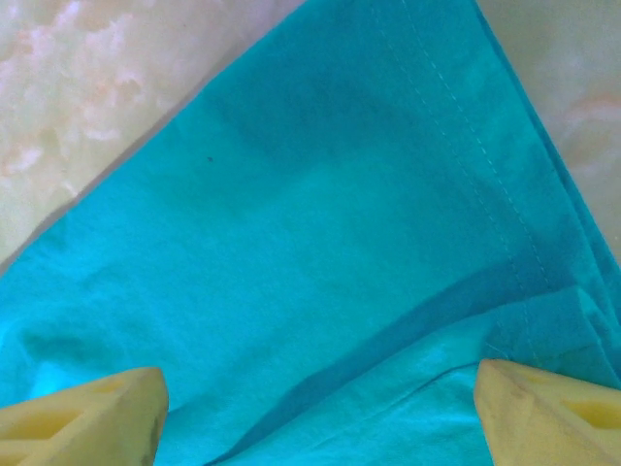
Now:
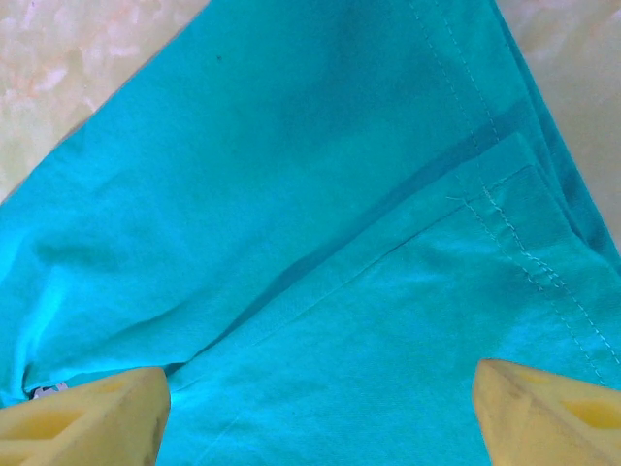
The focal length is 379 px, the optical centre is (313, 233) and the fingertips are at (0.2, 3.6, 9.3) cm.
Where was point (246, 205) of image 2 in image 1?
[250, 311]
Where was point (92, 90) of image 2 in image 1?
[72, 174]
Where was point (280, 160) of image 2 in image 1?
[286, 268]
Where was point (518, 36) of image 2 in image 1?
[562, 148]
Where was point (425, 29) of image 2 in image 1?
[453, 147]
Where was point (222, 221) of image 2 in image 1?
[224, 325]
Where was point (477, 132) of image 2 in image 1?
[517, 258]
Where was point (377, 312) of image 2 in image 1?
[406, 444]
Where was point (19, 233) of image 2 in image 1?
[4, 326]
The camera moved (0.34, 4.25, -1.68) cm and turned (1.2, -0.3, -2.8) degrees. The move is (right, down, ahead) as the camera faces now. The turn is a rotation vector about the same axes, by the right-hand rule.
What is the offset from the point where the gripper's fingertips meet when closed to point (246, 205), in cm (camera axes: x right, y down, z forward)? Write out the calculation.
Same point in image 1: (250, 311)
Lens distortion: small
Without the rotation = (250, 311) rotated by (-1.2, 0.3, 2.8) degrees = (248, 316)
Shift in y = 316 - 205 = 111 px
Pixels from centre = 316 - 233 = 83 px
Depth = (focal length · move down - pixels from centre · move ahead) / shift = (379 · 4.25 - 83 · (-1.68)) / 111 = (1610.75 - (-139.44)) / 111 = 1750.19 / 111 = 15.8 cm
Right of the camera = (x - centre x) · depth / focal length = (246 - 313) · 15.8 / 379 = -2.8 cm
Down from the camera = (y - centre y) · depth / focal length = (205 - 233) · 15.8 / 379 = -1.2 cm
Offset = (right, down, depth) - fingertips = (-2.8, -1.2, 15.8) - (0.2, 3.6, 9.3) = (-3.0, -4.8, 6.5) cm
If I closed now, would that point be between the fingertips? no
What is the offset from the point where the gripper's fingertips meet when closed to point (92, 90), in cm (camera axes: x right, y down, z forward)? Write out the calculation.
Same point in image 1: (72, 174)
Lens distortion: small
Without the rotation = (72, 174) rotated by (-1.2, 0.3, 2.8) degrees = (79, 171)
Shift in y = 171 - 90 = 81 px
Pixels from centre = 171 - 233 = -62 px
Depth = (focal length · move down - pixels from centre · move ahead) / shift = (379 · 4.25 - (-62) · (-1.68)) / 81 = (1610.75 - 104.16) / 81 = 1506.59 / 81 = 18.6 cm
Right of the camera ≈ -11.0 cm
Down from the camera ≈ -7.1 cm
Offset = (right, down, depth) - fingertips = (-11.0, -7.1, 18.6) - (0.2, 3.6, 9.3) = (-11.2, -10.7, 9.3) cm
If I closed now, would that point be between the fingertips? no
